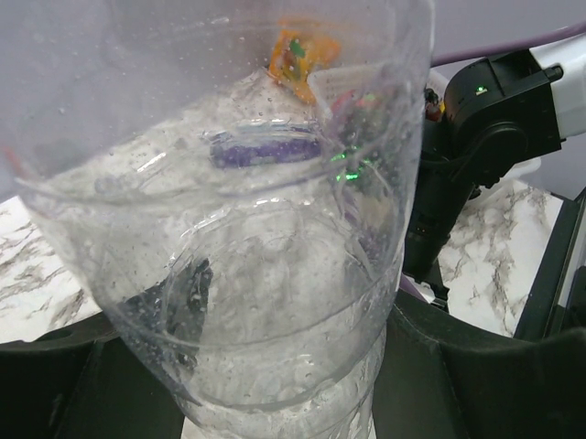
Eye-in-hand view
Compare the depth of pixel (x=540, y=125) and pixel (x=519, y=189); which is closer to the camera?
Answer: Pixel (x=540, y=125)
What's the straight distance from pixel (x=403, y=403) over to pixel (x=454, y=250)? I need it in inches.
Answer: Around 19.8 in
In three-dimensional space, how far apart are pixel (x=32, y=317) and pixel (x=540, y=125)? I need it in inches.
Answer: Around 21.8 in
